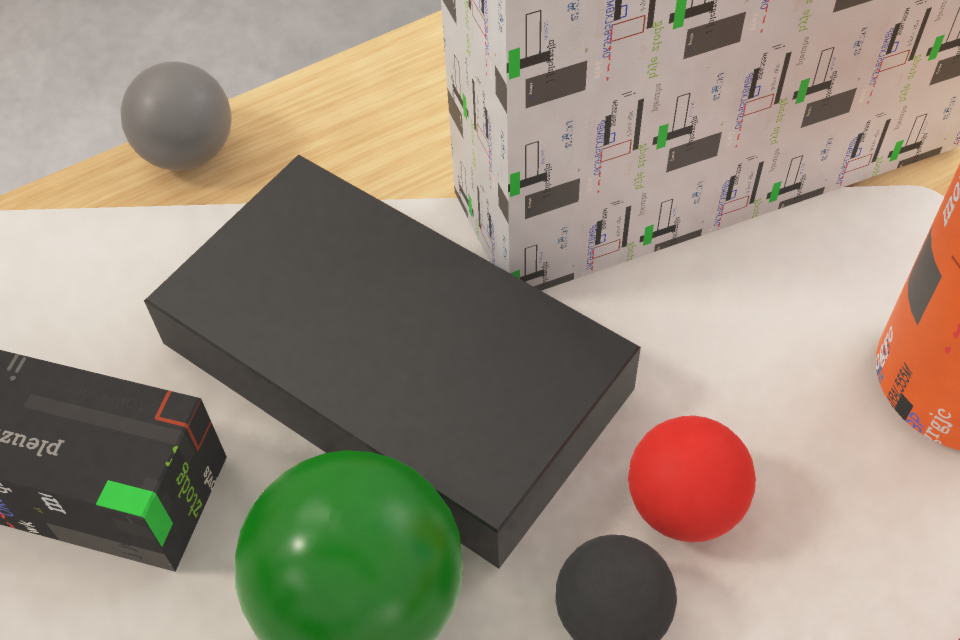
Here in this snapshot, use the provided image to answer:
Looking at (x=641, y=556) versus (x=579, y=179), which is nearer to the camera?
(x=641, y=556)

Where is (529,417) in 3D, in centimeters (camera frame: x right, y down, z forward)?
(1.6, 3.1, 38.3)

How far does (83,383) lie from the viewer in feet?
1.247

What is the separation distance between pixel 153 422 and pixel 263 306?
0.060m

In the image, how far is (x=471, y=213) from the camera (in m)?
0.456

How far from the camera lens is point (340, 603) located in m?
0.319

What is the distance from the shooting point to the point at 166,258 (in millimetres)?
460

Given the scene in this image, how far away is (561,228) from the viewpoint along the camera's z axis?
418mm

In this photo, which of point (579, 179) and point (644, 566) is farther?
point (579, 179)

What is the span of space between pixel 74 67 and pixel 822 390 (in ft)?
3.884

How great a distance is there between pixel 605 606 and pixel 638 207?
0.491ft

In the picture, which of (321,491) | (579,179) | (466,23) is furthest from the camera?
(579,179)

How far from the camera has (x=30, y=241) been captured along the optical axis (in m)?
0.466

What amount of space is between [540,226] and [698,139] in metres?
0.061

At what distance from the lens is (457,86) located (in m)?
0.410

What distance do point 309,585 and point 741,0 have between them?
21.3 cm

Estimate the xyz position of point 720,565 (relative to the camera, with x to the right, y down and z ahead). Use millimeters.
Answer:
(77, 79, 383)

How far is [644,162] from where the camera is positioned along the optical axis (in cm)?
40.6

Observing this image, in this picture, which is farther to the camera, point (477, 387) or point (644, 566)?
point (477, 387)

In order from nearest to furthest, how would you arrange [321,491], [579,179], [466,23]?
1. [321,491]
2. [466,23]
3. [579,179]

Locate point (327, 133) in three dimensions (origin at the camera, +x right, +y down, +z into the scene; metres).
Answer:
(-0.063, -0.078, 0.496)

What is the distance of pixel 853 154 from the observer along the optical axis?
45.3 centimetres

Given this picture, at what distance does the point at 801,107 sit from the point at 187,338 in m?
0.228
